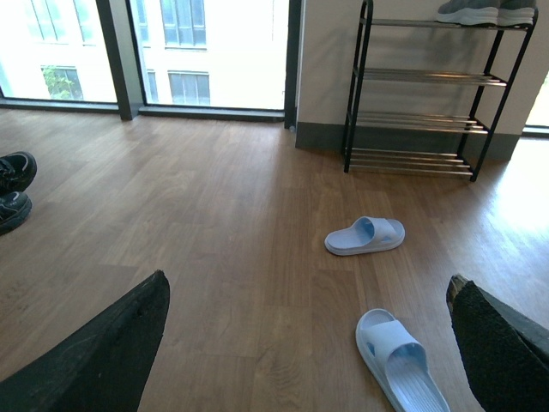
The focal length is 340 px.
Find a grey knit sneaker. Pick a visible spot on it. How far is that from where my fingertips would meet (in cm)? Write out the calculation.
Where the fingertips would meet: pixel (304, 283), depth ~ 10.2 cm
Grey knit sneaker: pixel (455, 15), depth ~ 104.7 cm
Ahead = object depth - fingertip depth = 104.7 - 10.2 = 94.5 cm
Right of the fingertips ~ 54.9 cm
Down from the fingertips ~ -62.6 cm
Distance = sqrt(ahead**2 + right**2 + down**2) = sqrt(94.5**2 + 54.9**2 + (-62.6)**2) = 125.9 cm
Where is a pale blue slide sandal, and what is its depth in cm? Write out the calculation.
Position in the image: (393, 355)
Opposite edges: (377, 380), (425, 351)
Apparent span = sqrt((425 - 377)**2 + (380 - 351)**2) = 56 px
Actual span ~ 9.7 cm
Distance = focal length * actual span / apparent span = 340 * 9.7 / 56 = 58.9 cm
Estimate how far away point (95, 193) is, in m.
1.135
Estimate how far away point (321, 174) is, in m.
1.266
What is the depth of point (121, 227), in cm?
97.2
